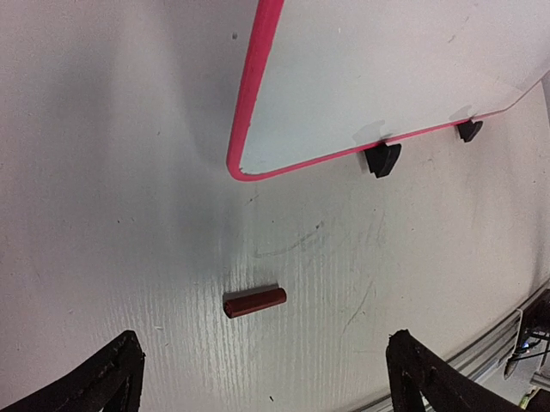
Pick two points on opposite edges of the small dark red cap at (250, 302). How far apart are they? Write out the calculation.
Real size: about 4.4 cm
Edge pixels: (224, 310), (285, 293)
Size in the image = sqrt((285 - 224)^2 + (310 - 293)^2) = 63 px
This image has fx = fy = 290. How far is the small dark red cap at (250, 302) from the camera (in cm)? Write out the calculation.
Distance = focal length * real size / size in the image = 290 * 4.4 / 63 = 20.3 cm
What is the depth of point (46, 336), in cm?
14.2
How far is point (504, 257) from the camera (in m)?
0.336
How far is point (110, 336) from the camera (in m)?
0.159
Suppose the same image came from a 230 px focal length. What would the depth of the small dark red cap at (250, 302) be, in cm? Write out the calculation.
Distance = focal length * real size / size in the image = 230 * 4.4 / 63 = 16.1 cm
